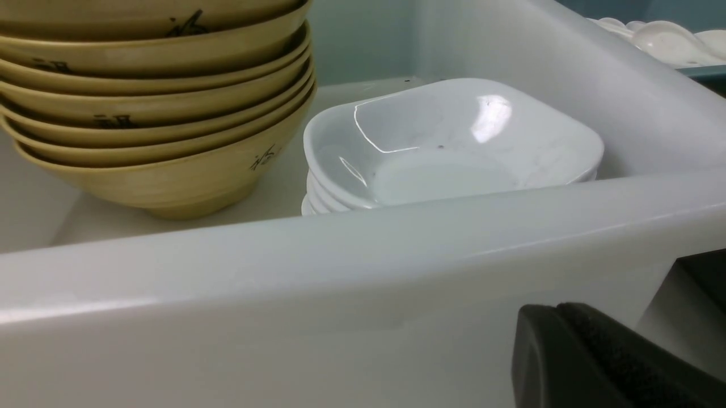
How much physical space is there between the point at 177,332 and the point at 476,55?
336mm

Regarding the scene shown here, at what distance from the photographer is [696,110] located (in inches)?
7.29

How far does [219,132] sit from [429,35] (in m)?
0.294

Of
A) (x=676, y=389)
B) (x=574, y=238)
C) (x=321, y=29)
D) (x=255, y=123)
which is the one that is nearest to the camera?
(x=676, y=389)

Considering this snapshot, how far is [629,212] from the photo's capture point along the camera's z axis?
0.139m

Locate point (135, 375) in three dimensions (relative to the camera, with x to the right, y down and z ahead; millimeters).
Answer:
(-62, 44, 138)

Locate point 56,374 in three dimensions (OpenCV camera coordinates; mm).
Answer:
(-79, 42, 131)

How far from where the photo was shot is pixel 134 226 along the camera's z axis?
382mm

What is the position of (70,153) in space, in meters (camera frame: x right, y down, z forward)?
(-0.170, -0.033, 0.296)

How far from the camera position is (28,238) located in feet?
1.243

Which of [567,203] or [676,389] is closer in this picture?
[676,389]

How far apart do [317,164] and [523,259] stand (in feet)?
0.381

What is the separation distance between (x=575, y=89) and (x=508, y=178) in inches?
2.30

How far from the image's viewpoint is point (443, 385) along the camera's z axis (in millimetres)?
180

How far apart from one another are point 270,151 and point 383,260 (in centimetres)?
23.9

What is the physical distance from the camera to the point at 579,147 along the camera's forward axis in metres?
0.224

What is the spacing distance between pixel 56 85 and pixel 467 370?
0.826 ft

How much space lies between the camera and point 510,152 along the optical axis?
0.256 m

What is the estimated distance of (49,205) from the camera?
41.1cm

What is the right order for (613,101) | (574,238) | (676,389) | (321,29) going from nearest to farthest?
(676,389), (574,238), (613,101), (321,29)

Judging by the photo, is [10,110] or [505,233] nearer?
[505,233]

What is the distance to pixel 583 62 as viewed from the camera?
0.823 feet

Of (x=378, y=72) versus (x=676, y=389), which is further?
(x=378, y=72)
